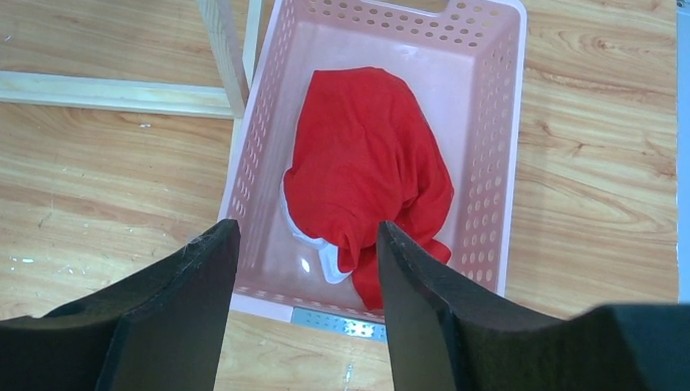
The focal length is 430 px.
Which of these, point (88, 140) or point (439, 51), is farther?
point (439, 51)

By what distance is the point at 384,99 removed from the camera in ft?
1.113

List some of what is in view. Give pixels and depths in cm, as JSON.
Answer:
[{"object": "red boxers", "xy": [365, 157], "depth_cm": 32.6}, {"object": "pink basket", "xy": [495, 87], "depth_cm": 38.5}]

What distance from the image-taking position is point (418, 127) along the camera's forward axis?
0.332 metres

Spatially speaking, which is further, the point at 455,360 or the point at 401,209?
the point at 401,209

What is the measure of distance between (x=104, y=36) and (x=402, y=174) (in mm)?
322

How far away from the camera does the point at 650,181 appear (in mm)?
440

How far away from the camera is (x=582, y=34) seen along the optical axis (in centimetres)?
46.7

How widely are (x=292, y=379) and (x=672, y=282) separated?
36.2cm

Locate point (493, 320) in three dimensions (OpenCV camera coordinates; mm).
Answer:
(23, 19, 69)

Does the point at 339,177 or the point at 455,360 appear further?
the point at 339,177

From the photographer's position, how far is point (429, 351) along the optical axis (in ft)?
0.264

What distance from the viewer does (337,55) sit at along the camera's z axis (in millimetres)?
427

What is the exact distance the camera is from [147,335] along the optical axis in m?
0.074

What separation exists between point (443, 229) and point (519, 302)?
93mm

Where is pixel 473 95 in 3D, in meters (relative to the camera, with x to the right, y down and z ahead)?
(0.128, -0.099, 0.432)

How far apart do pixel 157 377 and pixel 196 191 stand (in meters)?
0.325

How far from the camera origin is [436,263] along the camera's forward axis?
0.105m
